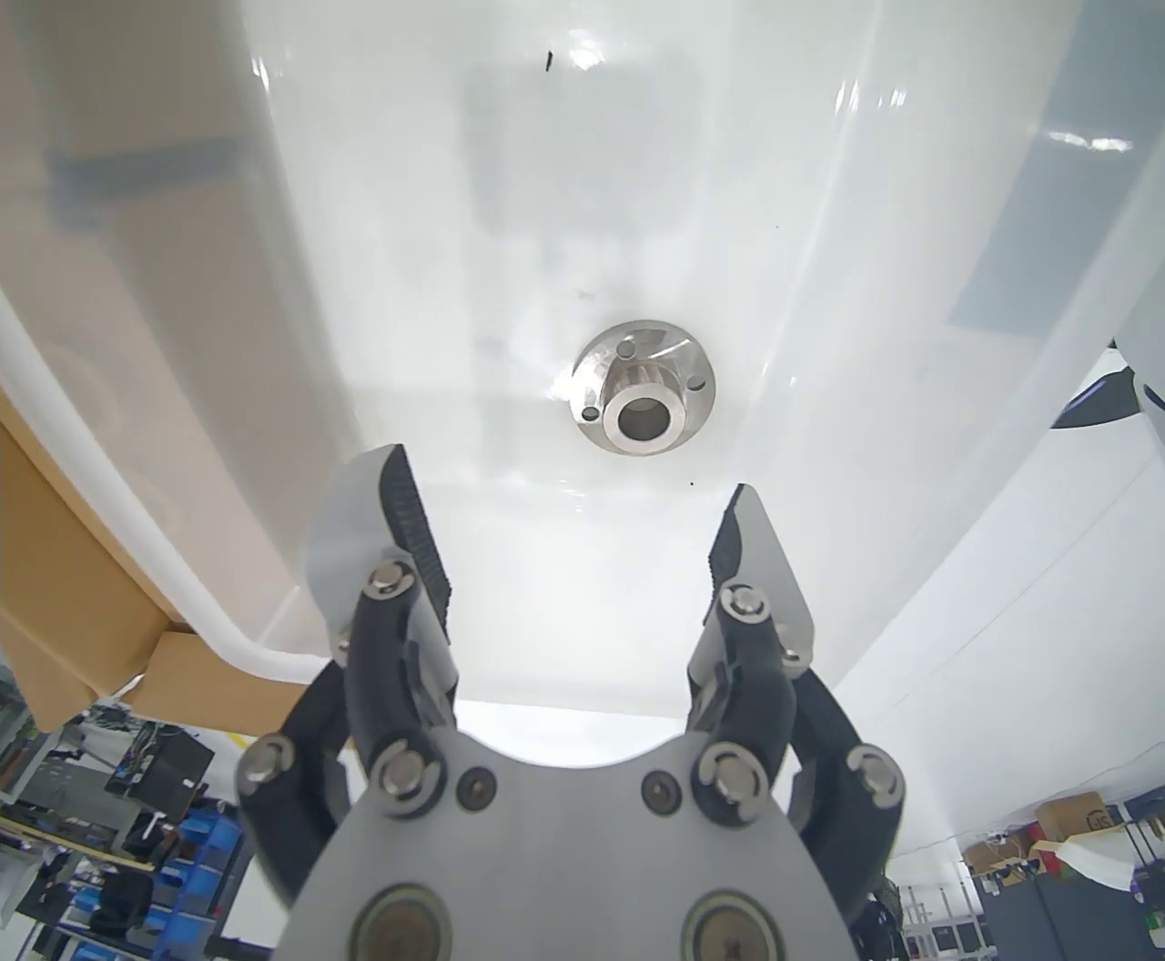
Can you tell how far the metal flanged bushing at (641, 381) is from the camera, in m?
0.15 m
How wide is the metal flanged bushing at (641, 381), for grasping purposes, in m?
0.05 m
